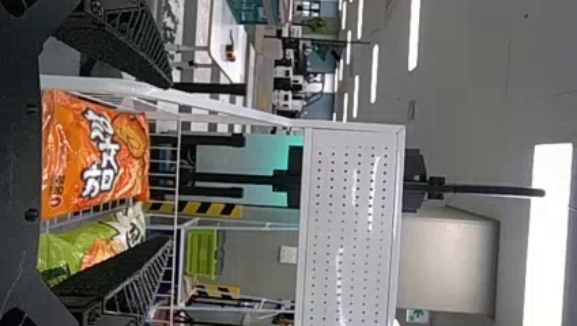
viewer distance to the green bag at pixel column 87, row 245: 0.396 m.
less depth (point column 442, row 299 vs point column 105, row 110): Point column 105, row 110.
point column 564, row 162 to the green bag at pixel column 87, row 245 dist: 2.151 m.
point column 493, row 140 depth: 2.278 m.
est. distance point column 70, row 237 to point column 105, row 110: 0.186 m.
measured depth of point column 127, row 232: 0.484 m.
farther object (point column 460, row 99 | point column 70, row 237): Point column 460, row 99.
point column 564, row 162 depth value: 1.598 m.
